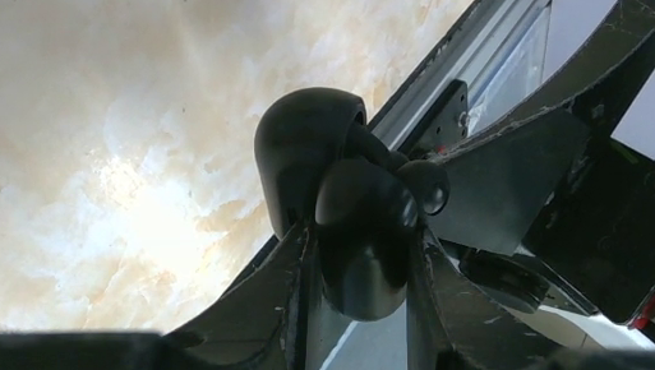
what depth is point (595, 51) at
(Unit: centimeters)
approx. 16.9 cm
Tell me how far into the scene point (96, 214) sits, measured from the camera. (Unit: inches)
approx. 8.2 in
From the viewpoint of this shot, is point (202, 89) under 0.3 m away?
yes
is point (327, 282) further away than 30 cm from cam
no
